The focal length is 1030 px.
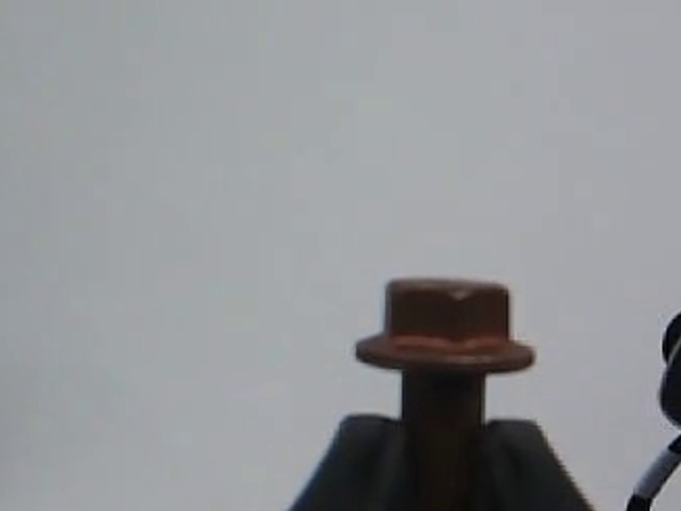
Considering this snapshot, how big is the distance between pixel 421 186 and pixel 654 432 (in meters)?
0.19

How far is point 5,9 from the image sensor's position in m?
0.71

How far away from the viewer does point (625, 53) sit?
1.742 ft

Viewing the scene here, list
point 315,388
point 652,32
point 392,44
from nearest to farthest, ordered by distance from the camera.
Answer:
point 652,32, point 392,44, point 315,388

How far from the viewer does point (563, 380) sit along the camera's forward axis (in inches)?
22.94

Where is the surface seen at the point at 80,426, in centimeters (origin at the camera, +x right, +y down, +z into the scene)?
(-18.4, 12.1, 75.8)

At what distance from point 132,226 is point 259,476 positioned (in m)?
0.19

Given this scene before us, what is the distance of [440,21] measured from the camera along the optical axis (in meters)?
0.58

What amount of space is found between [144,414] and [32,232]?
5.85 inches

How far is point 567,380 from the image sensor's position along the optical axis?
1.910 feet

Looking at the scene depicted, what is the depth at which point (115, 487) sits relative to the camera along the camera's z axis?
757 mm

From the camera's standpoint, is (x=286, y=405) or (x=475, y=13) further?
(x=286, y=405)

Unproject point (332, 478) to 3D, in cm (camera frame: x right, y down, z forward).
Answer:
(-0.1, 2.1, 10.0)

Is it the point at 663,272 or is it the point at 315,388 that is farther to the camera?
the point at 315,388

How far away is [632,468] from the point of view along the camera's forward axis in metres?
0.57

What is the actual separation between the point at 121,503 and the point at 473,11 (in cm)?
43.1

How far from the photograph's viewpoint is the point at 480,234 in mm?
590

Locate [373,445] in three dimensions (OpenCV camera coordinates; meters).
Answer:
(0.004, 0.020, 0.108)

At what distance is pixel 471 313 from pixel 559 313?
1.574ft

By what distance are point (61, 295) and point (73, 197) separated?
0.07 metres

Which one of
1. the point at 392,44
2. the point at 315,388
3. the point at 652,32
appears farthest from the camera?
the point at 315,388

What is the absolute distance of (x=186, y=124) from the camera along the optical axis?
26.26 inches
